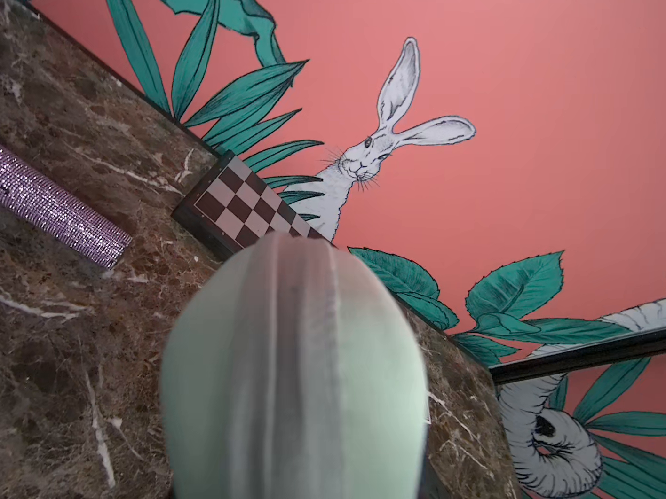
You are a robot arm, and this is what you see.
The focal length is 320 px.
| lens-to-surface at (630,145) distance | 50 centimetres |
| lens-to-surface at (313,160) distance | 52 centimetres |
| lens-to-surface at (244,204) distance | 43 centimetres |
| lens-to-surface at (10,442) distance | 20 centimetres |
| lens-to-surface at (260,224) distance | 44 centimetres |
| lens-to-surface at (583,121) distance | 47 centimetres |
